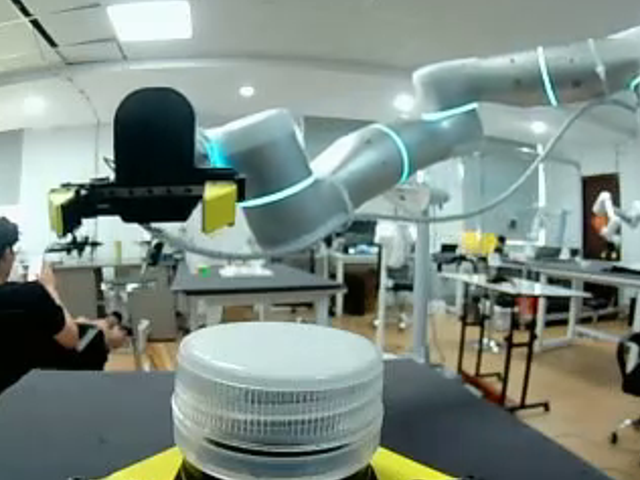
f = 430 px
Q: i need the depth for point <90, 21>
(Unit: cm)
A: 258 cm
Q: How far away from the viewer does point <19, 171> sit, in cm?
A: 416 cm
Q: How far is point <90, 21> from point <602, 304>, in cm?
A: 645 cm
